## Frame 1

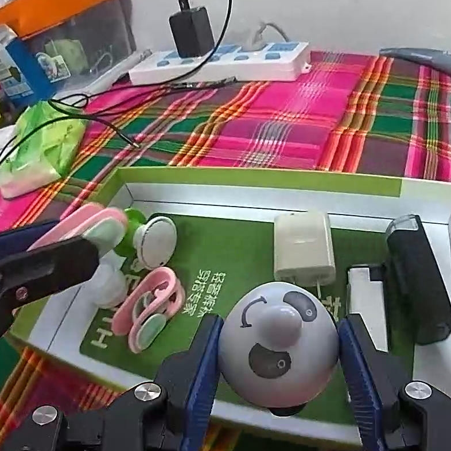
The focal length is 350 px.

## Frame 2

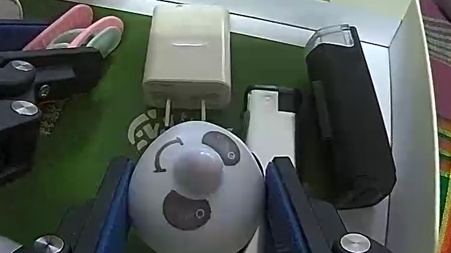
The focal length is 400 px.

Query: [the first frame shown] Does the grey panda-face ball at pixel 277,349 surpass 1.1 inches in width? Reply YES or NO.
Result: YES
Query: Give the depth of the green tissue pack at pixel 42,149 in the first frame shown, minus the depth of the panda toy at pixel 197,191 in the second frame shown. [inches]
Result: 7.6 inches
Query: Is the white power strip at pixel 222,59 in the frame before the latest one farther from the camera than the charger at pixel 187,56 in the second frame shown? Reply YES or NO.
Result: YES
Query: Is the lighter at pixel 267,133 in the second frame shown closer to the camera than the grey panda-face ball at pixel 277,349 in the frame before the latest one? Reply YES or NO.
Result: NO
